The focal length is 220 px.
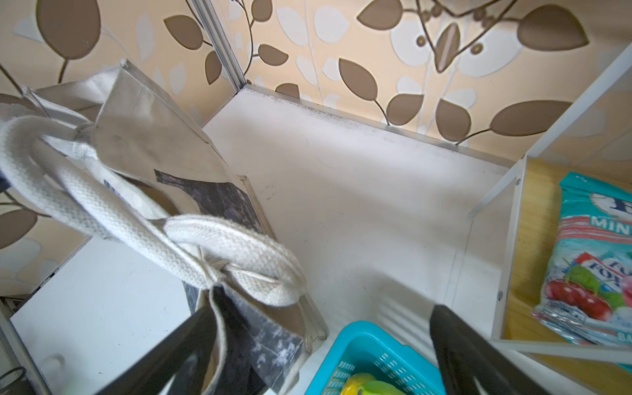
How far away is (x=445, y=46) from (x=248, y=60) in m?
0.536

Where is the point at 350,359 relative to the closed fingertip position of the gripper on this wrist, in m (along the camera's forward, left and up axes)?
(0.174, -0.034, -0.141)

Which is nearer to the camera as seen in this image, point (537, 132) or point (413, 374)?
point (413, 374)

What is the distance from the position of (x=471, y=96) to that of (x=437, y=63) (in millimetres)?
87

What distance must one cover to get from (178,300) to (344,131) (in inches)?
18.72

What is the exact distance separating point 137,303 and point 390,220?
48.8 cm

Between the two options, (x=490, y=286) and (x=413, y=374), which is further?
(x=490, y=286)

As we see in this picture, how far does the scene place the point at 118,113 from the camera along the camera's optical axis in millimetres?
234

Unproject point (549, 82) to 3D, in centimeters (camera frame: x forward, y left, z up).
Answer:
(34.2, -34.9, 15.9)

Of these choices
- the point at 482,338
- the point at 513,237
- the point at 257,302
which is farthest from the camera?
the point at 513,237

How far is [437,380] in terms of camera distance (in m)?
0.217

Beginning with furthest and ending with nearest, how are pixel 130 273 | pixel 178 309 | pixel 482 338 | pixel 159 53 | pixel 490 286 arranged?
pixel 159 53
pixel 130 273
pixel 178 309
pixel 490 286
pixel 482 338

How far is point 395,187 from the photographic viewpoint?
453 millimetres

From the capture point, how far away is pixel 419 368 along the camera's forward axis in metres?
0.224

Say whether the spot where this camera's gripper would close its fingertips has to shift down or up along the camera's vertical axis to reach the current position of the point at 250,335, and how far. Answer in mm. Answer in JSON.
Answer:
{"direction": "down", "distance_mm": 36}

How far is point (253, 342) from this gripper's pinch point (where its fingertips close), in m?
0.077

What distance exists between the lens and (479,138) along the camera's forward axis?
0.466 meters

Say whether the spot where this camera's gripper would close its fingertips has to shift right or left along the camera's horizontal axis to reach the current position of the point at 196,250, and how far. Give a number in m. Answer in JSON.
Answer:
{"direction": "left", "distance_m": 0.078}

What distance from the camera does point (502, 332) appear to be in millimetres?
184

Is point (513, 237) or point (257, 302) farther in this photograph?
point (513, 237)

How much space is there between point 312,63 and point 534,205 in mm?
506

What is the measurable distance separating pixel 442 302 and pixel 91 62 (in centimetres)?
77.9

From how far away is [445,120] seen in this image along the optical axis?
477 mm

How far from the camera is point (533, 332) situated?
18.1 cm

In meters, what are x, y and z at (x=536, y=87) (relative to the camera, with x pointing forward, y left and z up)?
(0.355, -0.340, 0.158)

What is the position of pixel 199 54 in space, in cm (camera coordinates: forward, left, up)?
(62.4, 35.0, 36.4)

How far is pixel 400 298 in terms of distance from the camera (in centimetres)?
35.2
